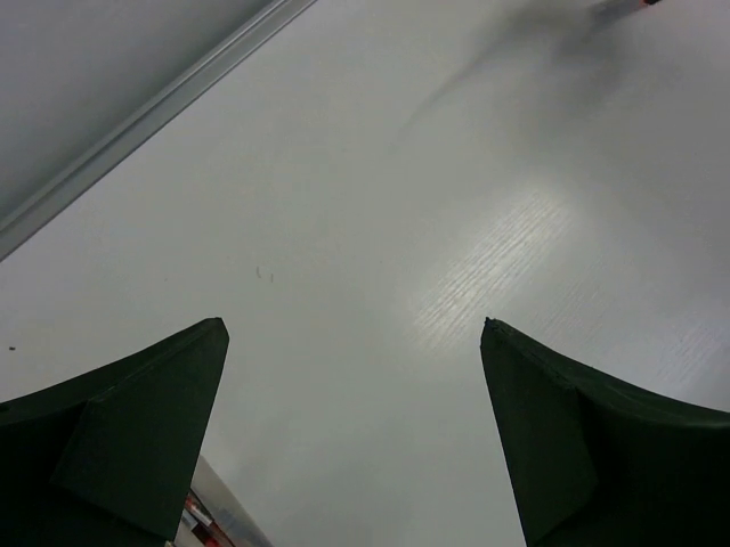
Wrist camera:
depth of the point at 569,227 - 19 in
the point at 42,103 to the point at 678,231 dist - 27 in
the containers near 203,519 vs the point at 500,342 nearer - the point at 500,342
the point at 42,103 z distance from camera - 18 in
